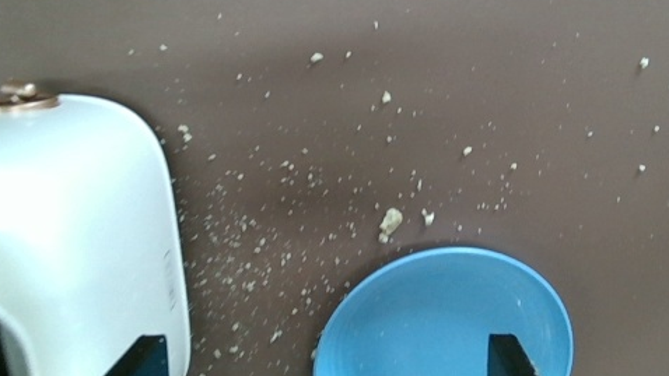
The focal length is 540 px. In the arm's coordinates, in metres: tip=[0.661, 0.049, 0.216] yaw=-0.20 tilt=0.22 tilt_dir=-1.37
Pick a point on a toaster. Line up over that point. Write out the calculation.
Toaster: pixel (38, 234)
Spot straight below the gripper: (321, 143)
Error right in the picture: about -0.112 m
Error up in the picture: about 0.015 m, ignoring height (the point only appears below the landing spot because of the viewpoint)
Picture right, in the arm's axes = (cos(yaw), sin(yaw)) = (cos(-0.20), sin(-0.20)) = (0.980, -0.199)
Picture up, in the arm's axes = (-sin(yaw), cos(yaw)) = (0.199, 0.980)
Move = error right * picture right + error up * picture up = -0.112 * (0.980, -0.199) + 0.015 * (0.199, 0.980) = (-0.107, 0.037) m
New position = tip + move = (0.661, 0.049) + (-0.107, 0.037) = (0.554, 0.086) m
Length of the move = sqrt((-0.107)^2 + 0.037^2) = 0.113 m
Lined up before moving (within 0.02 m)? 0.113 >= 0.02, so no
